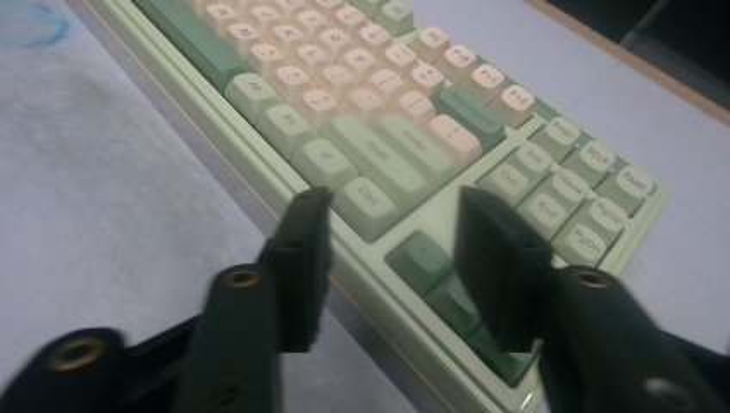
Q: Camera-to-keyboard near (336, 97) range in millimetres? Leave out the unit.
A: 168
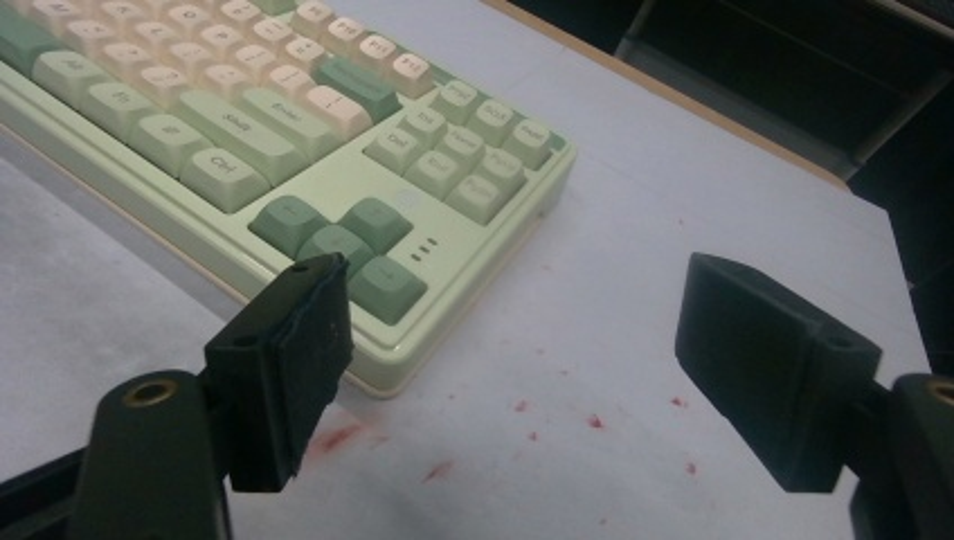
Q: Camera-to-small red stain near (439, 473) range in millimetres? Leave out the unit.
A: 141
